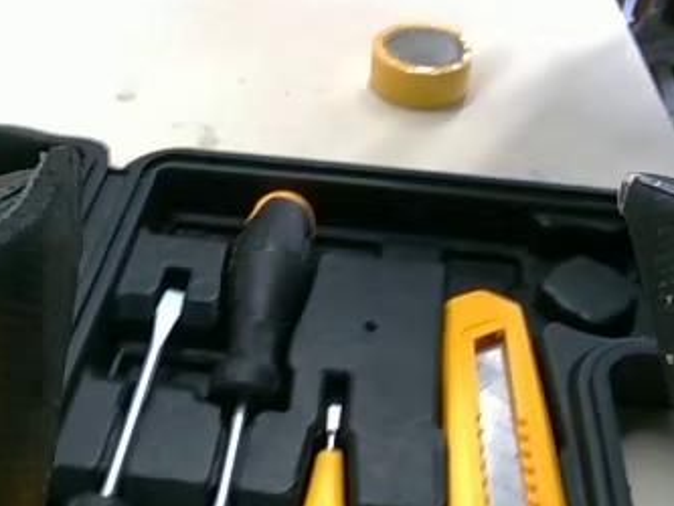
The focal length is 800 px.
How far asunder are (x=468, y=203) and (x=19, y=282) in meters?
0.209

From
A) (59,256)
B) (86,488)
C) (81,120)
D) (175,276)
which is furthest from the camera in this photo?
(81,120)

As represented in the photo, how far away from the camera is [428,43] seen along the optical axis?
1.280 feet

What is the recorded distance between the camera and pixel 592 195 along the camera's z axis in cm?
26.5

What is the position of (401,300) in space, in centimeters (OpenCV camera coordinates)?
(1.9, 1.4, 24.0)

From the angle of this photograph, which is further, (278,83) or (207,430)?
(278,83)

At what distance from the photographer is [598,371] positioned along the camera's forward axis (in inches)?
8.47

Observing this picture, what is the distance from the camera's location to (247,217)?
0.906ft

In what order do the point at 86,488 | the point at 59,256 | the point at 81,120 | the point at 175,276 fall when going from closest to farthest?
the point at 59,256 → the point at 86,488 → the point at 175,276 → the point at 81,120

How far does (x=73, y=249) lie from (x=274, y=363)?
133 millimetres

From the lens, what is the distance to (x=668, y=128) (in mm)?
378

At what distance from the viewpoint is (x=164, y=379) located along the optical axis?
0.223 metres

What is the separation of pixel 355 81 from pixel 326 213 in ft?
0.475

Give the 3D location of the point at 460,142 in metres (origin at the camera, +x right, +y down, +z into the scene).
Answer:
(0.055, -0.049, 0.357)

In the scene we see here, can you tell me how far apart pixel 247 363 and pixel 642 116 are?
259 mm

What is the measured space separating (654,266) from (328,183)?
0.181m

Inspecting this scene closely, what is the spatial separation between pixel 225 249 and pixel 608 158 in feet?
0.619

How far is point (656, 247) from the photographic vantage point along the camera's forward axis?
3.72 inches

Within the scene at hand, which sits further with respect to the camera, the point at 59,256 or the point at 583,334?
the point at 583,334

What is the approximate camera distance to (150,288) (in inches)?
9.29

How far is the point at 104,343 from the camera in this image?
0.743 feet

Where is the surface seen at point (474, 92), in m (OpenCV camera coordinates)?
(0.068, -0.080, 0.397)

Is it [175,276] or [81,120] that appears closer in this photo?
[175,276]
